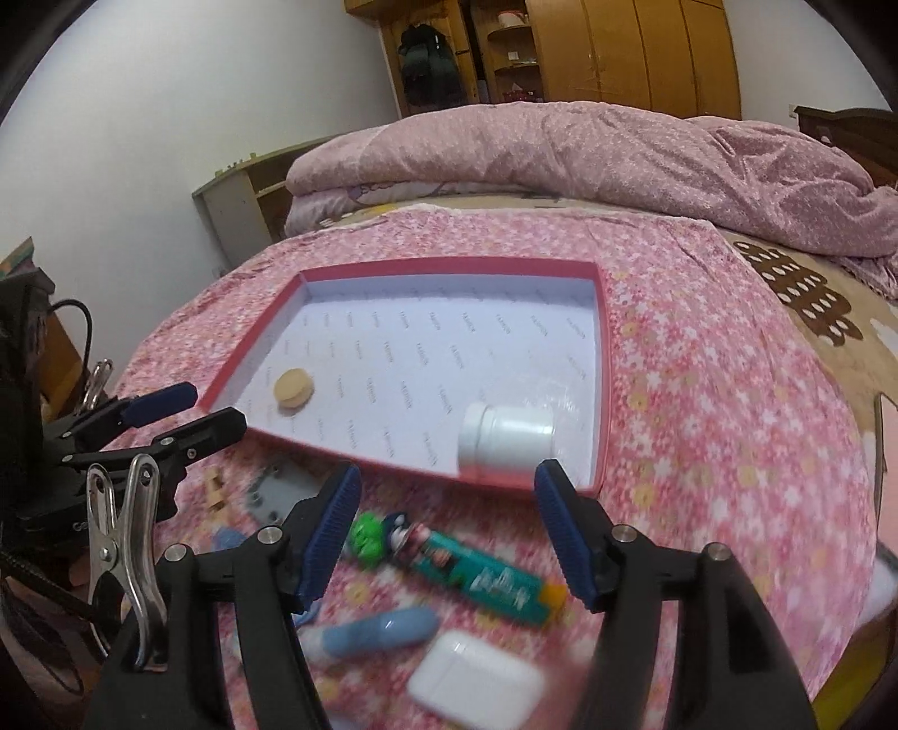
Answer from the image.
If this photo were flipped top-to-bottom, which side of the white bottle located at (508, 436) would the round gold ribbed disc located at (293, 385) be on: left or right?
Answer:
left
If the white bottle located at (508, 436) and the round gold ribbed disc located at (293, 385) swapped places, would the white bottle located at (508, 436) end up farther from the camera than it is now?
Answer:
yes
If someone said the round gold ribbed disc located at (293, 385) is nearer the camera than the white bottle located at (508, 436), would they be right or wrong?
Answer:
wrong
Pushing the round gold ribbed disc located at (293, 385) in a straight line until it touches the white bottle located at (508, 436): which way does the round gold ribbed disc located at (293, 385) travel in the camera's view, left or right?
Answer:
right
